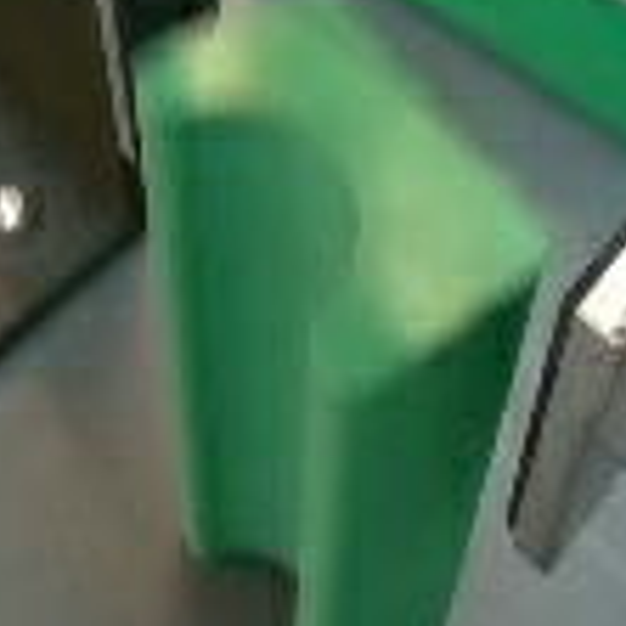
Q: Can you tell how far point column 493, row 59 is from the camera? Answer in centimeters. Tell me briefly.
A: Measured from the camera, point column 493, row 59 is 31.2 centimeters away.
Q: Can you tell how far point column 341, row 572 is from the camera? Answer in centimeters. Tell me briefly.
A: Measured from the camera, point column 341, row 572 is 13.5 centimeters away.
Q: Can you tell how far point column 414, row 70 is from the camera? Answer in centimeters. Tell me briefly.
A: Measured from the camera, point column 414, row 70 is 30.8 centimeters away.
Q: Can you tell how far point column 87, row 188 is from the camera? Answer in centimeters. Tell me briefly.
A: Measured from the camera, point column 87, row 188 is 26.2 centimeters away.
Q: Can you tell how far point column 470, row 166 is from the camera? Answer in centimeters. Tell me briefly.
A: Measured from the camera, point column 470, row 166 is 13.0 centimeters away.
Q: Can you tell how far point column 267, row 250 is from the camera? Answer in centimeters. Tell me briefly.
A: Measured from the camera, point column 267, row 250 is 15.2 centimeters away.
